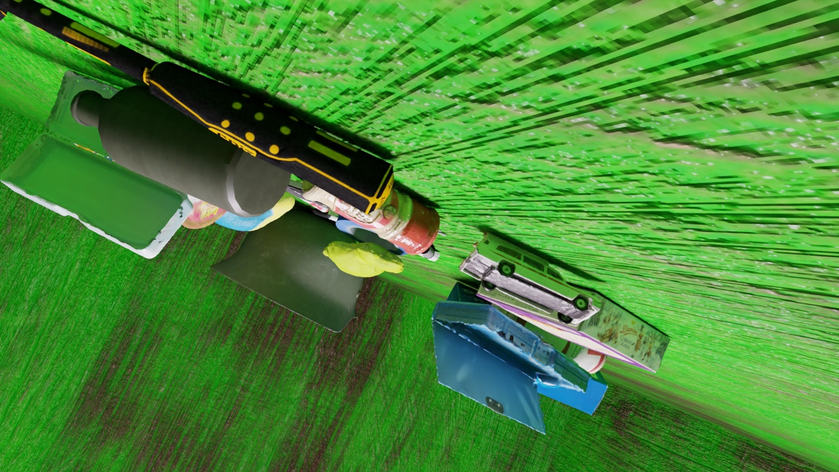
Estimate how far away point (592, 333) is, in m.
0.61
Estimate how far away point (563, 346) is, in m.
0.79
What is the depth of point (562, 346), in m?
0.92
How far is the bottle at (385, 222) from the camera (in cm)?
45.6
